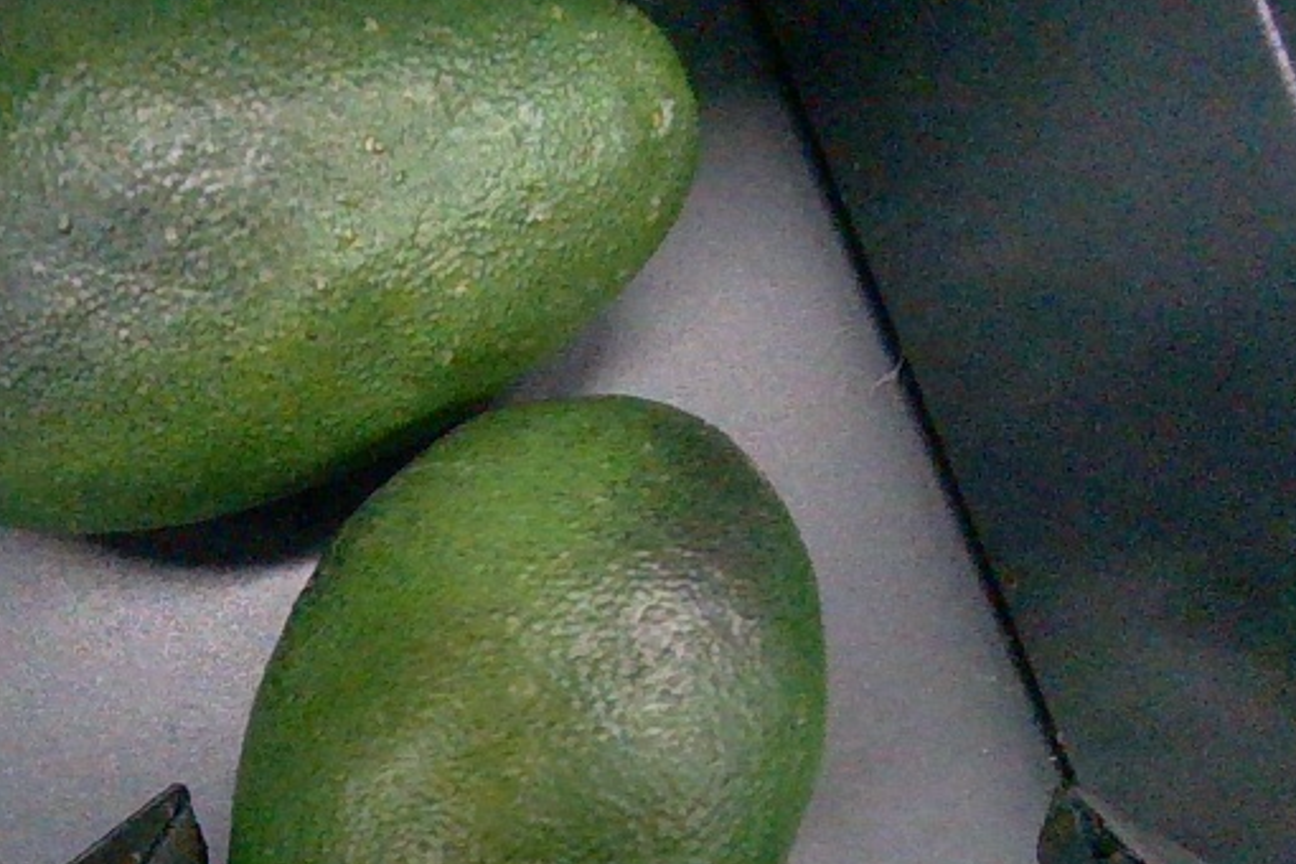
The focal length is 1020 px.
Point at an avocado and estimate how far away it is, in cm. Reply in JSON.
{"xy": [529, 806], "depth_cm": 8.6}
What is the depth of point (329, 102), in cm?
8.7
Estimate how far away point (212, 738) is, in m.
0.127
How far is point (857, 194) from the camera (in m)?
0.139
